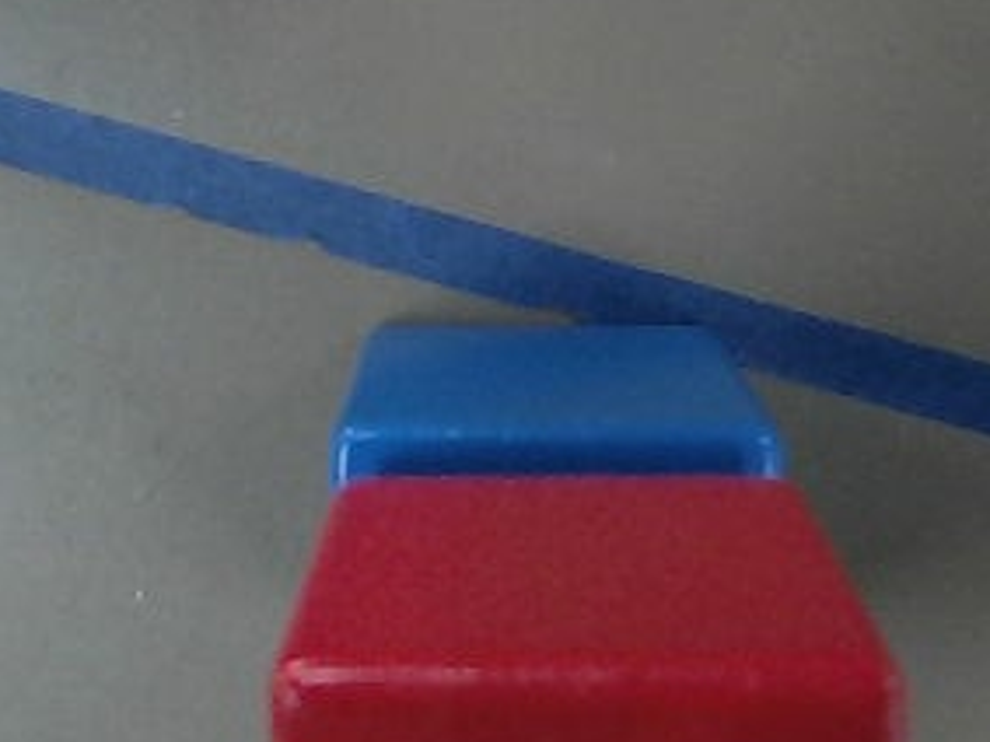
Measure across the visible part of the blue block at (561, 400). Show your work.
Physical span: about 4.8 cm
Endpoints: (346, 406), (758, 396)
Span in pixels = sqrt((758 - 346)^2 + (406 - 396)^2) = 412 px
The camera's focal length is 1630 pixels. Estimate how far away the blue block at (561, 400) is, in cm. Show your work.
Depth = focal length * physical span / span in pixels = 1630 * 4.8 / 412 = 19.0 cm
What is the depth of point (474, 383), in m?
0.198
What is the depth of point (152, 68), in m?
0.219
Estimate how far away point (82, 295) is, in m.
0.226
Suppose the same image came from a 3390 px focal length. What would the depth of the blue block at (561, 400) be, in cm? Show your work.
Depth = focal length * physical span / span in pixels = 3390 * 4.8 / 412 = 39.5 cm
